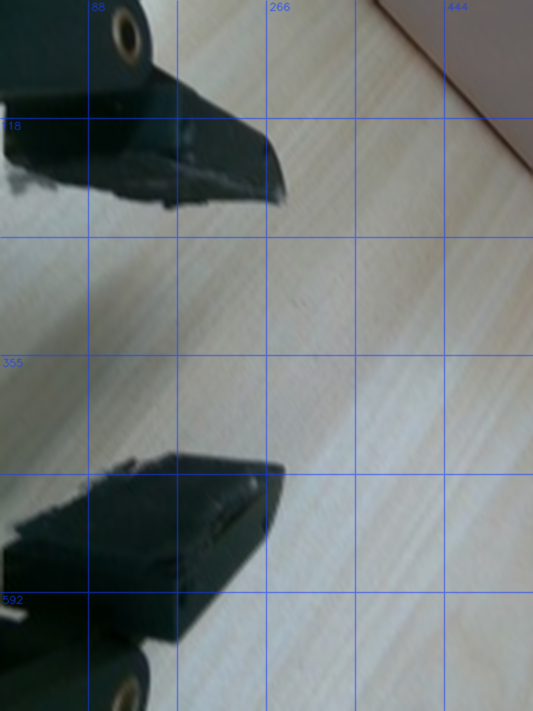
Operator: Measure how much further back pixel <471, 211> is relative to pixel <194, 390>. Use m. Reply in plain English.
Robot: The range offset of pixel <471, 211> beyond pixel <194, 390> is 0.028 m.
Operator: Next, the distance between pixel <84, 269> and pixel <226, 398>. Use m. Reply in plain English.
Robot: Measured point to point, pixel <84, 269> and pixel <226, 398> are 0.041 m apart.
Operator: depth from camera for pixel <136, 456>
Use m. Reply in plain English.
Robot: From the viewpoint of this photo, pixel <136, 456> is 0.134 m away.
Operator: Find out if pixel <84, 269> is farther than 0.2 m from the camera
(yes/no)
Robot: No.
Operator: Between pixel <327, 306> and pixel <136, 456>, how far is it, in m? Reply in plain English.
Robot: Pixel <327, 306> lies at a distance from pixel <136, 456> of about 0.055 m.
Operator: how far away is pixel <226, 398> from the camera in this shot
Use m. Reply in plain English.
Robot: The camera is separated from pixel <226, 398> by 0.141 m.
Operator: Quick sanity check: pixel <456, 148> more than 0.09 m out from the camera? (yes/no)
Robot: Yes.
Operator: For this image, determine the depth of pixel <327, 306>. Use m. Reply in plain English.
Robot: The camera is separated from pixel <327, 306> by 0.150 m.
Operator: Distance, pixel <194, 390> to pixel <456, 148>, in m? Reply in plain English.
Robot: The distance from pixel <194, 390> to pixel <456, 148> is 0.097 m.
